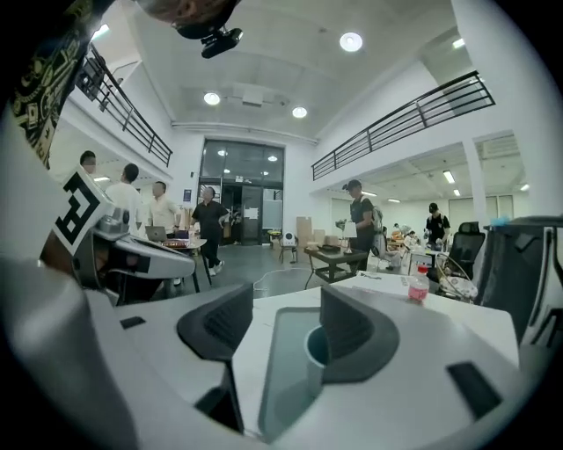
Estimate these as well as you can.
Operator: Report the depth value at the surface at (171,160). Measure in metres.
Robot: That's 3.88 m.
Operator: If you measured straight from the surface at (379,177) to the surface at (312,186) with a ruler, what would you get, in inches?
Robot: It's about 108 in.
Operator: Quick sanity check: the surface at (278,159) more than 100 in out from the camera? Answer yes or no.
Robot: yes
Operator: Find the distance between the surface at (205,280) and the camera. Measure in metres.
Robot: That's 1.95 m.
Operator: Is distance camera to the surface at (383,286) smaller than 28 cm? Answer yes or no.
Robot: no
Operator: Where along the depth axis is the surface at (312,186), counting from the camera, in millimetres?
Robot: Looks like 5484 mm.
